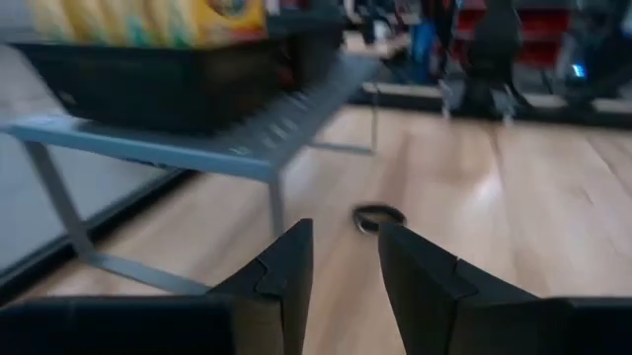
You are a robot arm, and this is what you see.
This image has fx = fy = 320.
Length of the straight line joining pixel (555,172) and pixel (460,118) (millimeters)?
Roughly 216 mm.
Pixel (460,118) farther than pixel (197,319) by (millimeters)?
Roughly 572 mm.
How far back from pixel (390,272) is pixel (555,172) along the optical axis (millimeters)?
Roughly 334 mm.
